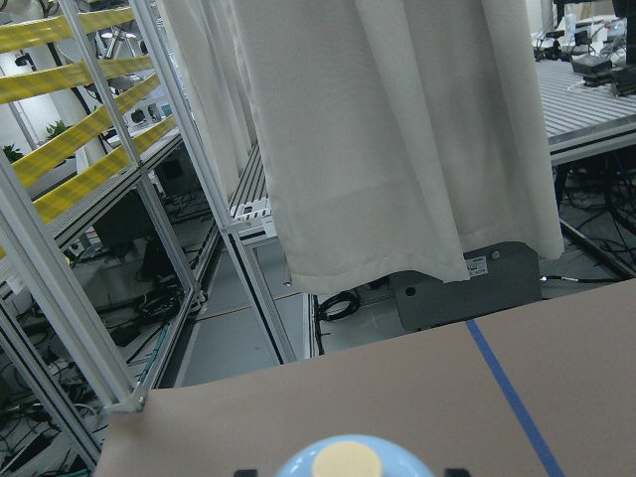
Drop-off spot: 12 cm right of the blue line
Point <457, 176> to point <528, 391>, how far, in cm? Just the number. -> 70.7
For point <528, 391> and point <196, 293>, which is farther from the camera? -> point <196, 293>
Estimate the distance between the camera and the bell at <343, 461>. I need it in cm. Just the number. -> 17.8
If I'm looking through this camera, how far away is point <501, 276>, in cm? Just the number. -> 140.5
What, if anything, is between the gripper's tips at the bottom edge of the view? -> a round light-blue object with a cream top
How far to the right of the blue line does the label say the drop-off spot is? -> 12 cm
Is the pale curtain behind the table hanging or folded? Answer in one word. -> Hanging
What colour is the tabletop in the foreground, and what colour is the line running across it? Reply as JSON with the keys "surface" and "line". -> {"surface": "brown", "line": "blue"}
